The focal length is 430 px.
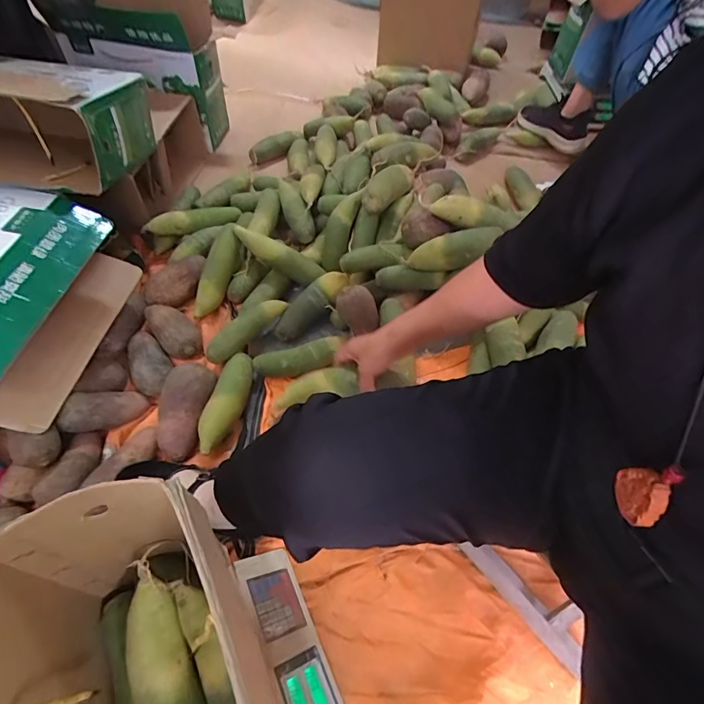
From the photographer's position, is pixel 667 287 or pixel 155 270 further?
pixel 155 270

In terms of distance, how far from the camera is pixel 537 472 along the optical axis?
1.207 feet

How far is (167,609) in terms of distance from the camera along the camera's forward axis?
42.2 centimetres

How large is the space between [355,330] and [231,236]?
331 millimetres

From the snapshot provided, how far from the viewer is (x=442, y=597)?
0.616 metres

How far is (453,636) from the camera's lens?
1.925 feet

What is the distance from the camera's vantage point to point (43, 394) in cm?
65.5

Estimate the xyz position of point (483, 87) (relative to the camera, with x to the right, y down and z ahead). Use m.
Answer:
(0.465, -0.939, 1.514)

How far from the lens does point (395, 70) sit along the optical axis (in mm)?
1601

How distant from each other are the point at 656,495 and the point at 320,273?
804 mm

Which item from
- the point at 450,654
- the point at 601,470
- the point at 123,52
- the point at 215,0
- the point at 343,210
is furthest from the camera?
the point at 215,0

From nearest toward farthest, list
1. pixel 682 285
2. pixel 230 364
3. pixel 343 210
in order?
1. pixel 682 285
2. pixel 230 364
3. pixel 343 210

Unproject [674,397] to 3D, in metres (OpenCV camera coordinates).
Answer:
(0.174, 0.024, 0.229)

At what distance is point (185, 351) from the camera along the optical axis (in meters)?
0.805

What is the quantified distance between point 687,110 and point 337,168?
968 millimetres

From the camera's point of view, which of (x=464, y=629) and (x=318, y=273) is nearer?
(x=464, y=629)

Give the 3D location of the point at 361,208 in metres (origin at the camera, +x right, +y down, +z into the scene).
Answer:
(0.020, -0.310, 0.920)

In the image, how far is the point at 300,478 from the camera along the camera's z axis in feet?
0.977

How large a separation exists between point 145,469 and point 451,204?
69.5 cm

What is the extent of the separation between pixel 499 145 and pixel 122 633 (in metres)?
1.472

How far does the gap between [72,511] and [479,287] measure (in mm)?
450

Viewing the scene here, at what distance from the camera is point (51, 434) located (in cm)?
64.0

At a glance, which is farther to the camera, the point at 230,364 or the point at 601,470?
the point at 230,364
